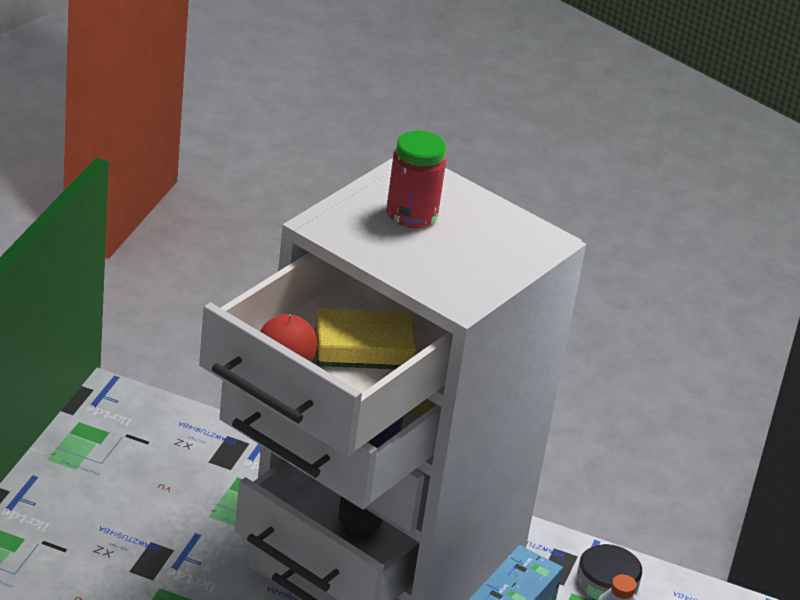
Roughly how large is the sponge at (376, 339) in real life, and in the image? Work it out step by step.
True size ≈ 11.4 cm
Edge pixels: (316, 337), (414, 341)
Size in the image = sqrt((414 - 316)^2 + (341 - 337)^2) = 98 px
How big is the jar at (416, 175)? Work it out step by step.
True size ≈ 11.4 cm
Edge pixels: (409, 227), (423, 131)
Size in the image = sqrt((423 - 409)^2 + (227 - 131)^2) = 97 px
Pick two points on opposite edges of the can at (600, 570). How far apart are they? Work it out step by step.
True size ≈ 8.8 cm
Edge pixels: (576, 574), (641, 566)
Size in the image = sqrt((641 - 576)^2 + (574 - 566)^2) = 65 px
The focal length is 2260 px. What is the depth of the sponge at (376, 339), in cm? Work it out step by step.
Distance = focal length * true size / size in the image = 2260 * 11.4 / 98 = 262.9 cm
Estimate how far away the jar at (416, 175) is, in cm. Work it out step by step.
Distance = focal length * true size / size in the image = 2260 * 11.4 / 97 = 265.6 cm
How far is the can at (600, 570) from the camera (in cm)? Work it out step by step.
Distance = focal length * true size / size in the image = 2260 * 8.8 / 65 = 306.0 cm
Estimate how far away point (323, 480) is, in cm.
260.1
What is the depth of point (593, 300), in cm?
507.4
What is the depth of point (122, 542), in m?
2.979
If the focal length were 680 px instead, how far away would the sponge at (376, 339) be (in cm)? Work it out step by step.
Distance = focal length * true size / size in the image = 680 * 11.4 / 98 = 79.1 cm
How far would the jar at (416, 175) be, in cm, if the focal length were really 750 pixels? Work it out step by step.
Distance = focal length * true size / size in the image = 750 * 11.4 / 97 = 88.1 cm
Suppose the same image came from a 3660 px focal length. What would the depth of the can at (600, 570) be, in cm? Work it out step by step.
Distance = focal length * true size / size in the image = 3660 * 8.8 / 65 = 495.5 cm
